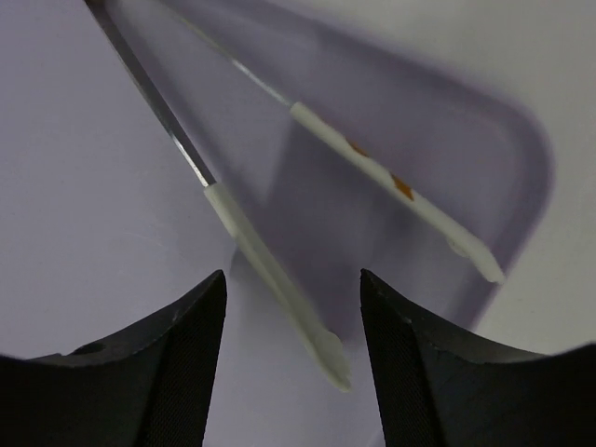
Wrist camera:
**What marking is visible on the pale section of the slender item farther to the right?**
It has orange-brown patches along its pale section.

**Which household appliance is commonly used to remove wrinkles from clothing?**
An iron

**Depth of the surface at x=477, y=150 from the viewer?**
14.1 cm from the camera.

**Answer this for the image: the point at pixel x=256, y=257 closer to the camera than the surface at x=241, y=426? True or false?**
true

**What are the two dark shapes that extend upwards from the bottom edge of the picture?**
Gripper fingers

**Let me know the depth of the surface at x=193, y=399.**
9.9 cm or so.

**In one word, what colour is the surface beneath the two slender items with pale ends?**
Purple

